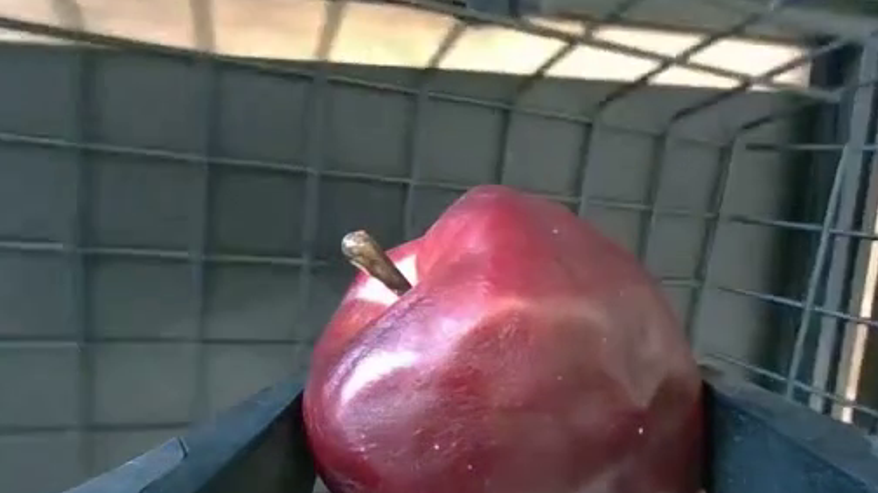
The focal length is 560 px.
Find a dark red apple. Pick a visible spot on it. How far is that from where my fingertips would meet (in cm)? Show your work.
Where the fingertips would meet: at (523, 401), depth ≈ 10.9 cm
Dark red apple: at (504, 408), depth ≈ 7.3 cm
Ahead = object depth − fingertip depth = 7.3 − 10.9 = -3.6 cm
Right of the fingertips ≈ -0.6 cm
Down from the fingertips ≈ -0.5 cm
Straight-line distance = √(ahead² + right² + down²) = √((-3.6)² + (-0.6)² + (-0.5)²) = 3.7 cm
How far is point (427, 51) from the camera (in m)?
0.166
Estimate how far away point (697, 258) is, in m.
0.217
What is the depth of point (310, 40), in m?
0.156
